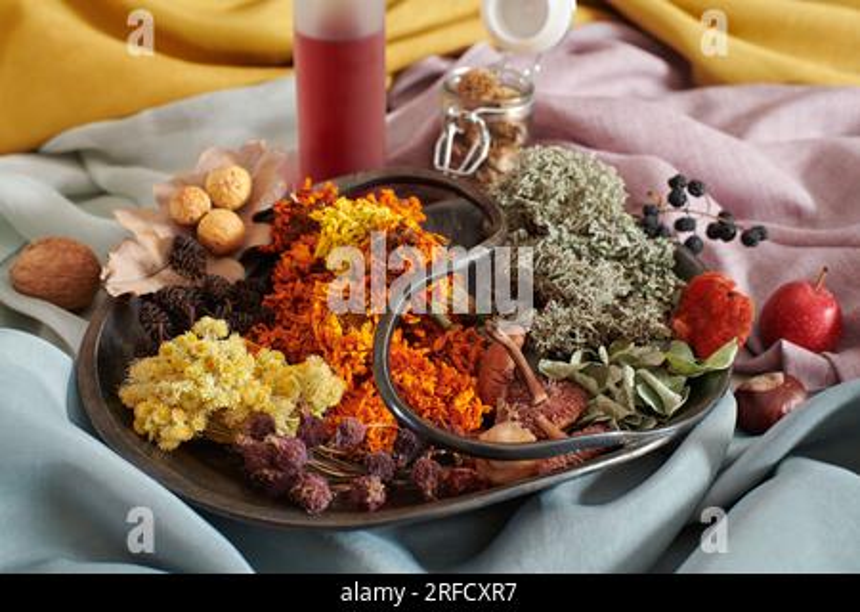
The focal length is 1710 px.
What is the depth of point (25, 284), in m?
0.854
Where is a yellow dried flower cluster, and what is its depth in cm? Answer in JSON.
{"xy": [222, 385], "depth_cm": 74.1}
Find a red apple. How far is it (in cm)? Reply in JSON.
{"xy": [803, 316], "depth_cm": 84.0}
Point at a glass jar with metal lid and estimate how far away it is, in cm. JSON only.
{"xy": [484, 121], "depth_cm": 93.2}
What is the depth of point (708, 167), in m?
0.942
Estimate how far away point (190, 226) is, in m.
0.858
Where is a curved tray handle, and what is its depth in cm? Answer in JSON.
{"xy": [473, 442], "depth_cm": 71.1}
